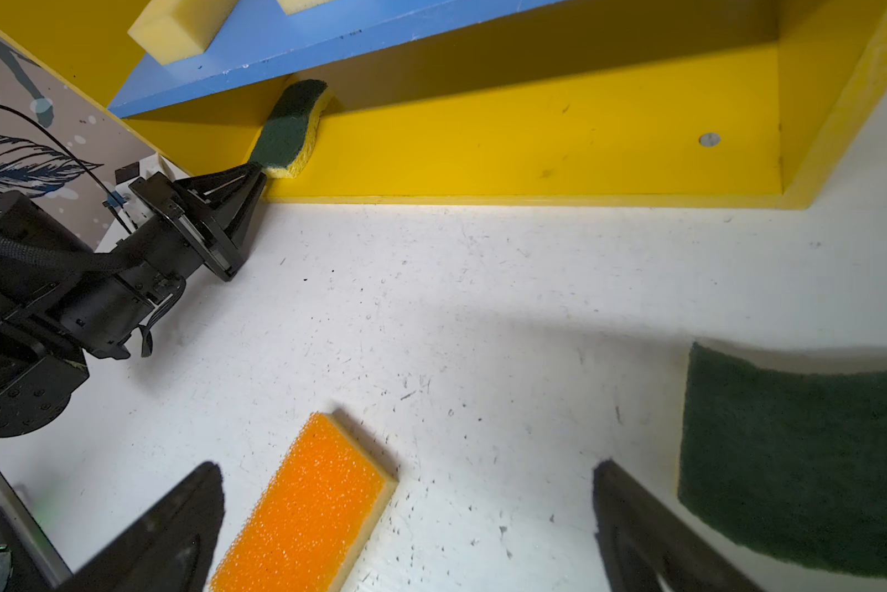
Q: Toward which side of the frame must the wavy dark-green sponge at (809, 462) be moved to get to the orange-topped rectangular foam sponge at (296, 547)? Say left or right.
A: Left
Q: Relative to the wavy dark-green sponge at (809, 462), is the orange-topped rectangular foam sponge at (296, 547) closer to or farther from the camera?
A: Farther
